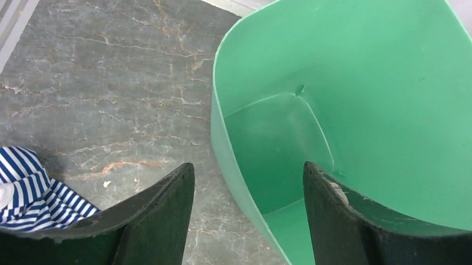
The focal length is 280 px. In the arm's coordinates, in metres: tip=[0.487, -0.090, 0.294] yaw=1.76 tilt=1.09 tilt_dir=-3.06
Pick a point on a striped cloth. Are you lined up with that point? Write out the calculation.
Striped cloth: pixel (46, 206)
Where the gripper would land, going straight down: (211, 183)
Offset right in the picture ~ -0.209 m
Offset up in the picture ~ -0.030 m
Picture right, in the arm's axes = (cos(yaw), sin(yaw)) = (cos(1.76), sin(1.76)) = (-0.188, 0.982)
Picture up, in the arm's axes = (-sin(yaw), cos(yaw)) = (-0.982, -0.188)
Move = offset right * picture right + offset up * picture up = -0.209 * (-0.188, 0.982) + (-0.030) * (-0.982, -0.188) = (0.069, -0.200) m
Target = tip + move = (0.487, -0.090) + (0.069, -0.200) = (0.556, -0.290) m
Length of the move = sqrt(0.069**2 + (-0.200)**2) = 0.212 m
Lined up (within 0.02 m)? 0.212 >= 0.02, so no
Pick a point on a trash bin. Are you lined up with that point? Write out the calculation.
Trash bin: pixel (354, 88)
Where the gripper would land, going straight down: (211, 183)
Offset right in the picture ~ 0.165 m
Offset up in the picture ~ 0.114 m
Picture right, in the arm's axes = (cos(yaw), sin(yaw)) = (cos(1.76), sin(1.76)) = (-0.188, 0.982)
Picture up, in the arm's axes = (-sin(yaw), cos(yaw)) = (-0.982, -0.188)
Move = offset right * picture right + offset up * picture up = 0.165 * (-0.188, 0.982) + 0.114 * (-0.982, -0.188) = (-0.143, 0.141) m
Target = tip + move = (0.487, -0.090) + (-0.143, 0.141) = (0.344, 0.051) m
Length of the move = sqrt((-0.143)**2 + 0.141**2) = 0.201 m
Lined up (within 0.02 m)? 0.201 >= 0.02, so no
